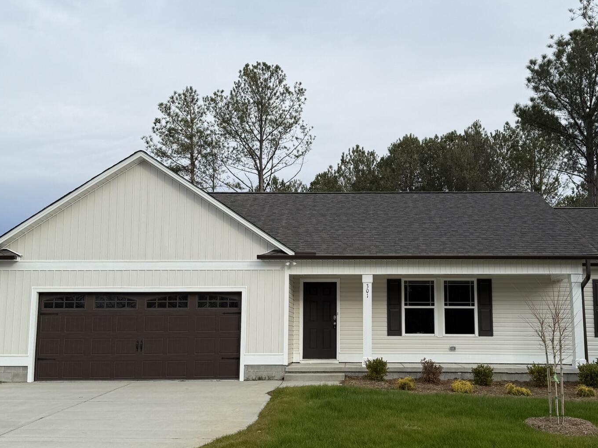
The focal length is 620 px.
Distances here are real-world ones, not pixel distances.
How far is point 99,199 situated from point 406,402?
919 cm

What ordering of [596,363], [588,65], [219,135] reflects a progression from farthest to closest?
[219,135] > [588,65] > [596,363]

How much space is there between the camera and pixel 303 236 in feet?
52.8

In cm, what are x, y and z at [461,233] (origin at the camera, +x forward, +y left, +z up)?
(1601, -430, -24)

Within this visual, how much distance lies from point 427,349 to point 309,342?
3052mm

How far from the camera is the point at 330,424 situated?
9.26 meters

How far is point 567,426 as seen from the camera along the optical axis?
29.5ft

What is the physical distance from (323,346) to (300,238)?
2.90 meters

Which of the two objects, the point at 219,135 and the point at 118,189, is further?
the point at 219,135

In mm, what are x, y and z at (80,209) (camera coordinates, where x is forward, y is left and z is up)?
(15602, 5322, 343)

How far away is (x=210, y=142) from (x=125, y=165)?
48.2ft

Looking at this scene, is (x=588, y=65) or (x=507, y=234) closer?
(x=507, y=234)

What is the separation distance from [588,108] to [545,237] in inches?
511

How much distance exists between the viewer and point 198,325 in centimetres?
1503

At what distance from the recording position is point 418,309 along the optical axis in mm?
15719

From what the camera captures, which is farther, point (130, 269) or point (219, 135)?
point (219, 135)

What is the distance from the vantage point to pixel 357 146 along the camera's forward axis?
33.6 metres

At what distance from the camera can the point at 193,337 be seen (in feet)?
49.2

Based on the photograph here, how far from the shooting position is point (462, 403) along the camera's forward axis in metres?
10.5

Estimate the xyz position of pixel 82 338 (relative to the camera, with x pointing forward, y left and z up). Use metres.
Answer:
(15.24, 5.21, -2.79)

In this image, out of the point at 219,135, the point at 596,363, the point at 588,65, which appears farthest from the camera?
the point at 219,135

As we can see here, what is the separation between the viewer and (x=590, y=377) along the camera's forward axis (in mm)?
12923

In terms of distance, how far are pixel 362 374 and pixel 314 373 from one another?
1.12 meters
